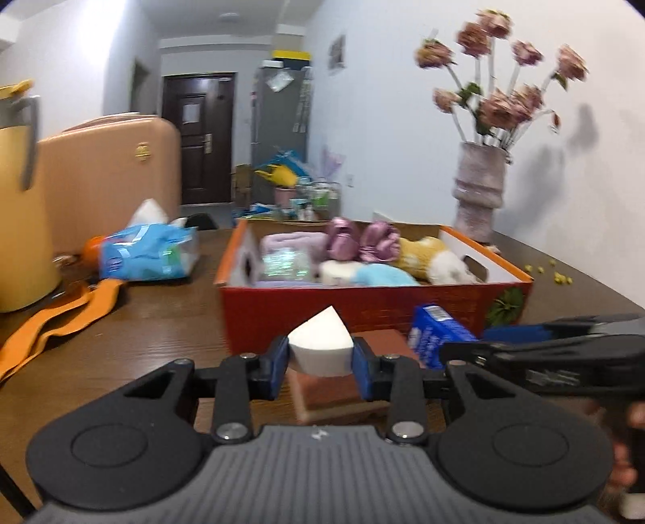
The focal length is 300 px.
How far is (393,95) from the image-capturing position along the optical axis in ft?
4.430

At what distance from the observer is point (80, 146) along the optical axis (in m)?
0.353

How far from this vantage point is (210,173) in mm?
4320

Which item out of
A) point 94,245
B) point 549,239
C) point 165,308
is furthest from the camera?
point 549,239

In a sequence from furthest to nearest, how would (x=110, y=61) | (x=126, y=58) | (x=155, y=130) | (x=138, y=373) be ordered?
(x=126, y=58), (x=110, y=61), (x=155, y=130), (x=138, y=373)

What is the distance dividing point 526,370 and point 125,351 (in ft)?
1.045

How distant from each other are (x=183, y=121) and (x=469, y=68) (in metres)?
4.316

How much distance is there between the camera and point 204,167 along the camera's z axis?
4260 millimetres

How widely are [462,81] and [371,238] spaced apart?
3.047 feet

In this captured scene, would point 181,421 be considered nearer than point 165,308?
Yes

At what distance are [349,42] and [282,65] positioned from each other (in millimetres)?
1115

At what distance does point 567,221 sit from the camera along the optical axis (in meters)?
0.584

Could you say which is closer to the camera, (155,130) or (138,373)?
(138,373)

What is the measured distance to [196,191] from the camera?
4.369 m

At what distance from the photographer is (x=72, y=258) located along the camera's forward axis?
409 millimetres

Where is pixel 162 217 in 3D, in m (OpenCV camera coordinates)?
(-0.230, -0.074, 0.390)

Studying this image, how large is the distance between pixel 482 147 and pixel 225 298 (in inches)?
25.58

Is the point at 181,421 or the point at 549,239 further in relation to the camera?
the point at 549,239

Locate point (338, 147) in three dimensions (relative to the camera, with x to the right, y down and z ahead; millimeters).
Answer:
(125, -922, 2158)

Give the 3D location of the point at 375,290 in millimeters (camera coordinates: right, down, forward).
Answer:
(45, 18, 245)

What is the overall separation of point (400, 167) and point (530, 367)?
1.417 m

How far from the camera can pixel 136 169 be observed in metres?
0.408

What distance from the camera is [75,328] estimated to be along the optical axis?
24.8 cm
